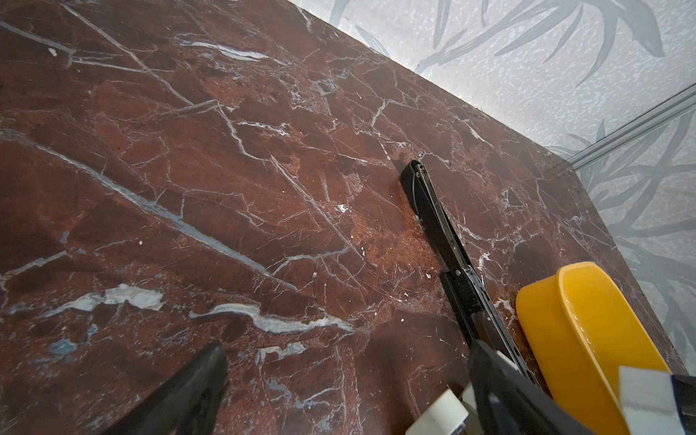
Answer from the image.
Between pixel (484, 209) and pixel (479, 327), the more distant from the lens is pixel (484, 209).
Along the camera's viewing axis, pixel (181, 172) is 8.3 inches out.
The z-distance from the camera to pixel (525, 16) is 18.5 inches.
In camera coordinates, pixel (298, 281) has a depth of 8.4 inches.
